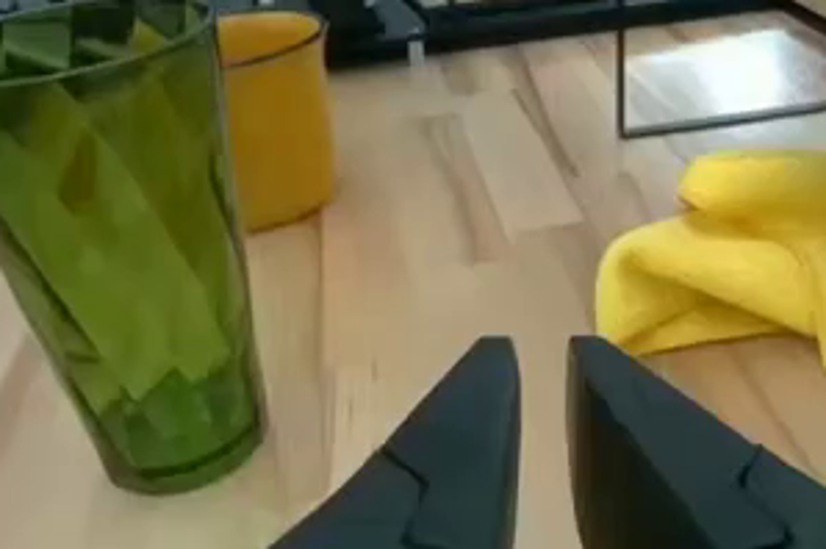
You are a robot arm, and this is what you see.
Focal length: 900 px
Query: Which is it for the green tumbler to reach the yellow mug: farther from the camera, or closer to it?
Result: Farther.
Query: To get the green tumbler over to the yellow mug, would it have to go right or left in the image?
Result: Right.
Query: With the gripper camera view in mind, would the green tumbler be narrower than 10cm? True or false?
Result: True.
